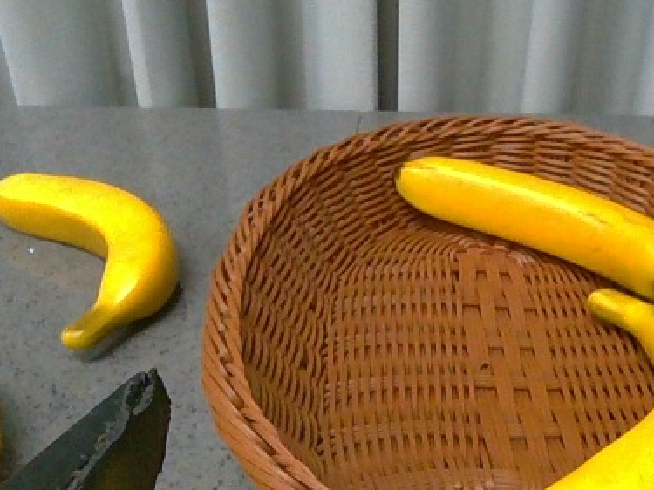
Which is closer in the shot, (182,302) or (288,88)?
(182,302)

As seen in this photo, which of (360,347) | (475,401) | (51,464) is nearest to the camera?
(51,464)

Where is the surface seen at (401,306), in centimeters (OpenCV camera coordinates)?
(4.0, 3.2, 36.7)

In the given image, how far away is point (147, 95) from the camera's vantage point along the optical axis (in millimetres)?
662

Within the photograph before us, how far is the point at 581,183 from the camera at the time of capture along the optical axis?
413mm

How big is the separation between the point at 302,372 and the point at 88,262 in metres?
0.184

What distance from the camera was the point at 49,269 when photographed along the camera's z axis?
42.9 cm

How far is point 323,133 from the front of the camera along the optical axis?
607 millimetres

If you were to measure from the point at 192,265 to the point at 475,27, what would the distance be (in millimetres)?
371

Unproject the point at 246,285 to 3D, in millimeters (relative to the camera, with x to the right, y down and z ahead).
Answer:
(-34, 17, 303)

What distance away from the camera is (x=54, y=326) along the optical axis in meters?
0.379

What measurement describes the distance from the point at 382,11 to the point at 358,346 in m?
0.386

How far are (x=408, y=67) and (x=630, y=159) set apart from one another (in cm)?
29.2

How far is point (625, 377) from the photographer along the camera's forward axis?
1.035 feet

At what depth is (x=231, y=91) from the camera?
65.8 cm

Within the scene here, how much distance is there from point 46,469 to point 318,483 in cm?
13.9

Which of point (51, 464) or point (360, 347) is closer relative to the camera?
point (51, 464)

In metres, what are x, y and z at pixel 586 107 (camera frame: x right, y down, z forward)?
(0.254, -0.135, 0.660)

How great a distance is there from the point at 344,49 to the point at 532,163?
26.9 centimetres

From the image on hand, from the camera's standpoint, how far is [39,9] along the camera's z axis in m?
0.625

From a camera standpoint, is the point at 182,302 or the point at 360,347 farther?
the point at 182,302

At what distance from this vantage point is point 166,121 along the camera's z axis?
63.8 centimetres

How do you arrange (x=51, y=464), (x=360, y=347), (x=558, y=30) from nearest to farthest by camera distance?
(x=51, y=464)
(x=360, y=347)
(x=558, y=30)
